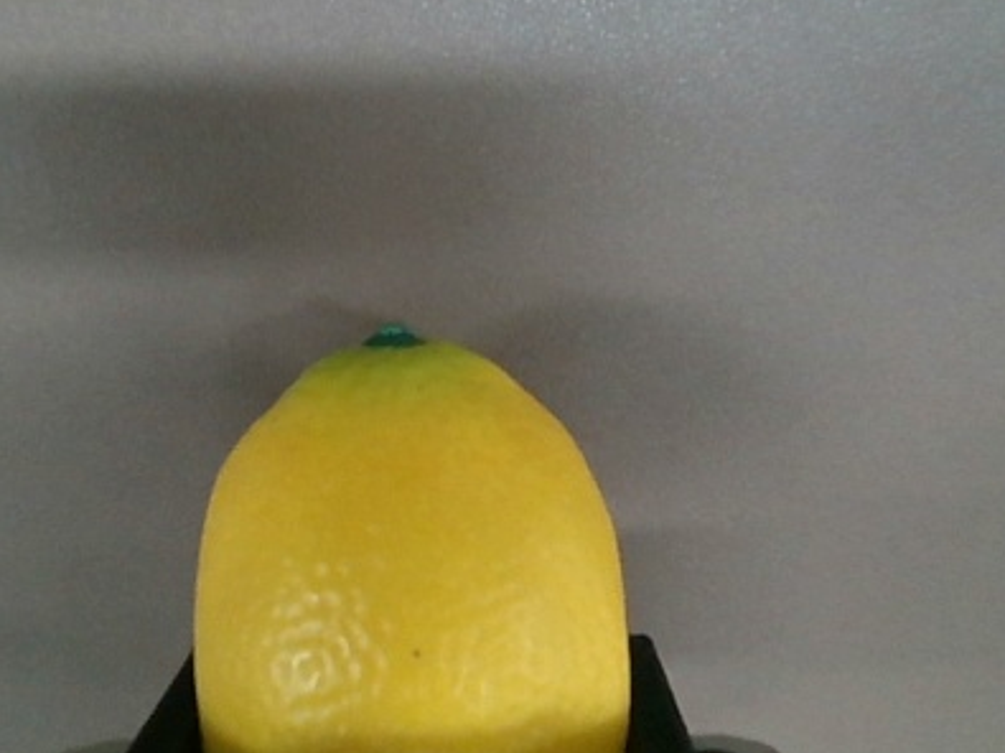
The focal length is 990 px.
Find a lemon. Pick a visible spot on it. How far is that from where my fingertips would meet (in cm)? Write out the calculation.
Where the fingertips would meet: at (425, 680), depth ≈ 16.4 cm
Lemon: at (413, 667), depth ≈ 11.4 cm
Ahead = object depth − fingertip depth = 11.4 − 16.4 = -5.0 cm
Right of the fingertips ≈ 0.2 cm
Down from the fingertips ≈ -2.0 cm
Total distance = √(ahead² + right² + down²) = √((-5.0)² + 0.2² + (-2.0)²) = 5.4 cm
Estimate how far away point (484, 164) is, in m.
0.162
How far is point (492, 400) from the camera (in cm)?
13.7
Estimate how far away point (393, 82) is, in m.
0.158
